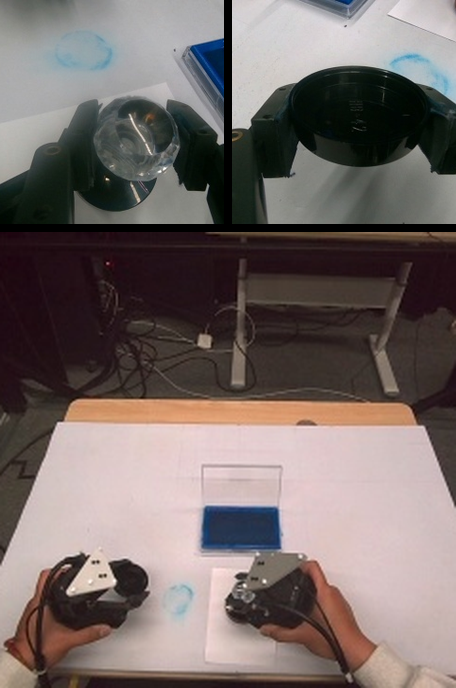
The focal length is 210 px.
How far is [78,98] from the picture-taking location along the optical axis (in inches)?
6.17

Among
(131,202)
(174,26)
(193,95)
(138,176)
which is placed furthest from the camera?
(174,26)

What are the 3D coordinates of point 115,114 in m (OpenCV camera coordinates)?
(0.002, 0.001, 0.088)

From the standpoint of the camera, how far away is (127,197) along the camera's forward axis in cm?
10.4

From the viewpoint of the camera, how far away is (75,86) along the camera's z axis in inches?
6.34

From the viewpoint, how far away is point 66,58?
0.17 m

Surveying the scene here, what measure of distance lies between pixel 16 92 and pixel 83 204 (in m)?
0.10

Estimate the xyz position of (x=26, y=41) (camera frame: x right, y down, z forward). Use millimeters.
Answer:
(-74, -61, 177)

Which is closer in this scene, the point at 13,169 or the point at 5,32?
the point at 13,169

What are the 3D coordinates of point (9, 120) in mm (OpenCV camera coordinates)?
(-71, 6, 144)

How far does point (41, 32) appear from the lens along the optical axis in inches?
7.18

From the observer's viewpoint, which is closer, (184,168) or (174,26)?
(184,168)

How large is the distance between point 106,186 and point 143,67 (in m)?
0.11

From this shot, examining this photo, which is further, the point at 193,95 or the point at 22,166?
the point at 193,95

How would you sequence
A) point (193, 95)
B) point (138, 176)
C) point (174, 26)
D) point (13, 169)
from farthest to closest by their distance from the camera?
1. point (174, 26)
2. point (193, 95)
3. point (13, 169)
4. point (138, 176)

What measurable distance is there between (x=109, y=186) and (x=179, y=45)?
0.15 m

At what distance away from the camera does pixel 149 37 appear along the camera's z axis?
0.19 metres

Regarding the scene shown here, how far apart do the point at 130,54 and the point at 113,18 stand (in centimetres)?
4.7

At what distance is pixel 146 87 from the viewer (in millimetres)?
168

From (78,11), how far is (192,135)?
0.17 meters

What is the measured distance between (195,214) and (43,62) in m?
0.16

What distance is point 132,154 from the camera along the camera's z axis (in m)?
0.08

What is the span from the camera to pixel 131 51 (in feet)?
0.60
